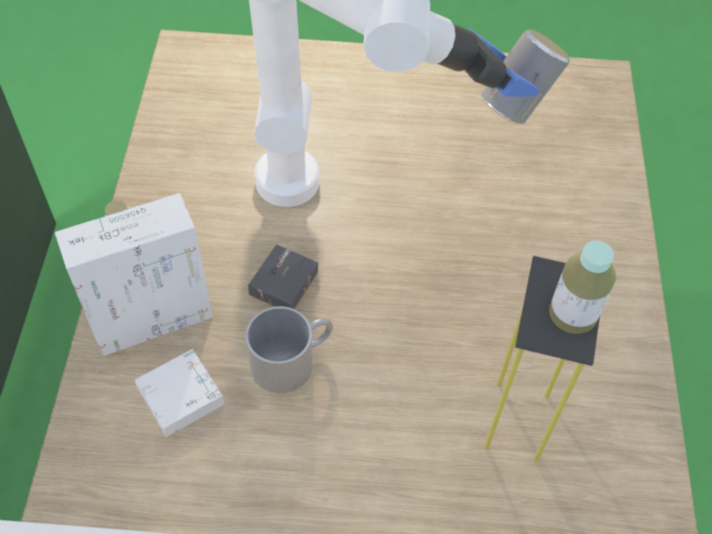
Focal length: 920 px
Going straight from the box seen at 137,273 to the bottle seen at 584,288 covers 0.57 m.
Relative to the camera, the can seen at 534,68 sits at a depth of 1.21 m.
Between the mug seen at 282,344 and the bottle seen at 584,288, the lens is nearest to the bottle.
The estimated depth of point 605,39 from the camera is 2.62 m.
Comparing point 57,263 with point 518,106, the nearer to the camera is point 518,106.
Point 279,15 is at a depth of 1.15 m.
